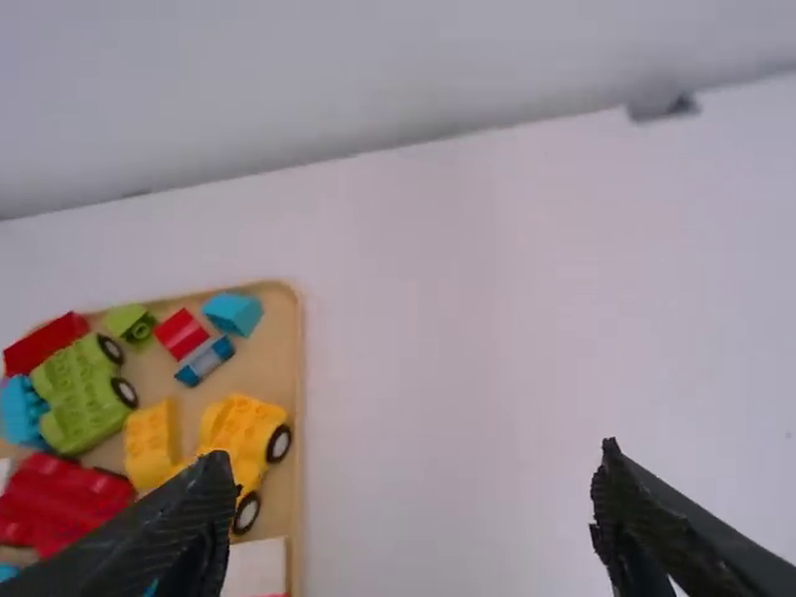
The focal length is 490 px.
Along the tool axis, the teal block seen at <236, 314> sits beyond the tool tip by 10.9 inches.
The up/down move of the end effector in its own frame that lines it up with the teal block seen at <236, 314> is 4.2 inches down.
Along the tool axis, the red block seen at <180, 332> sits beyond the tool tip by 10.6 inches.
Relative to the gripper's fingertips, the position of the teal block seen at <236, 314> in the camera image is higher.
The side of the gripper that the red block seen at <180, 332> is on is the left.
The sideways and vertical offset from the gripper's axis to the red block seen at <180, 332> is 7.2 inches left and 4.7 inches down.
